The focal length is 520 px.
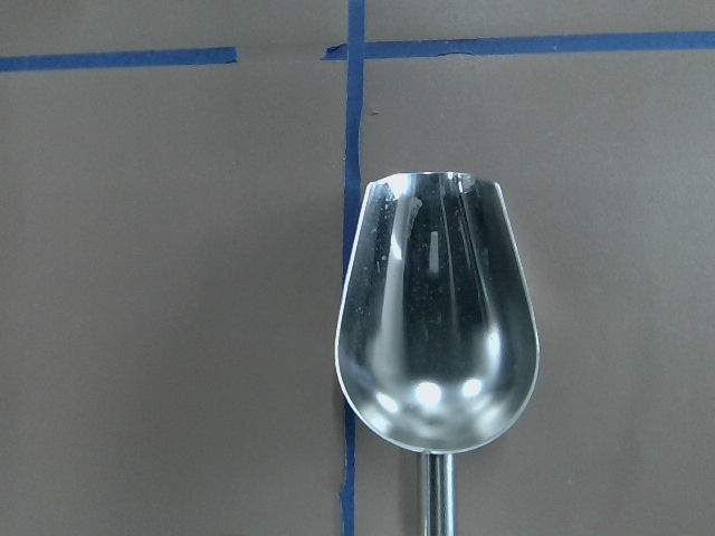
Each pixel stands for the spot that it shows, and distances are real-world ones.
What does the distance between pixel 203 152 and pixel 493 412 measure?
0.222m

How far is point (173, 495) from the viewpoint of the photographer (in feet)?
1.000

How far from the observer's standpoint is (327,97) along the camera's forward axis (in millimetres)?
307

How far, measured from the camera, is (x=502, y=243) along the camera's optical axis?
0.907 ft

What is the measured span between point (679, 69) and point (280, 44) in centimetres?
22.9

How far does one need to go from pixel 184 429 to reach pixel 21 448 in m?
0.105

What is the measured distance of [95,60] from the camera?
0.322 meters

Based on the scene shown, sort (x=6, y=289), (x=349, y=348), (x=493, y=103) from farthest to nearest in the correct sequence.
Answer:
(x=6, y=289) → (x=493, y=103) → (x=349, y=348)

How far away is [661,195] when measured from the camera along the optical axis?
0.286 meters

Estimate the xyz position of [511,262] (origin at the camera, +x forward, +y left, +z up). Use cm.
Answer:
(27.6, -8.1, 0.2)

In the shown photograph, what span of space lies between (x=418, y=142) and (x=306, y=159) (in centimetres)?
6.6

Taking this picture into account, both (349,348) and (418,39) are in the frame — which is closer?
(349,348)

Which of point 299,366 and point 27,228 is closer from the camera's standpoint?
point 299,366

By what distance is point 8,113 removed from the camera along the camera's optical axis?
1.070ft

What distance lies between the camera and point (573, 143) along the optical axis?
29.2 centimetres

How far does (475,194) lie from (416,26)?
11.0 cm

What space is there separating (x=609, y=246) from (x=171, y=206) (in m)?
0.256

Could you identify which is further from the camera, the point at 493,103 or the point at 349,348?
the point at 493,103

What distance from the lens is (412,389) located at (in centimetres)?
26.6

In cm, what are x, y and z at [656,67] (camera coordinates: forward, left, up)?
(28.9, -16.7, 11.2)

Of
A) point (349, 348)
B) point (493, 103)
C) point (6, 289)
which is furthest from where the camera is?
point (6, 289)

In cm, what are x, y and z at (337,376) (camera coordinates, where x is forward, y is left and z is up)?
(29.8, 1.2, -6.4)

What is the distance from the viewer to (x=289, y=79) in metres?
0.309
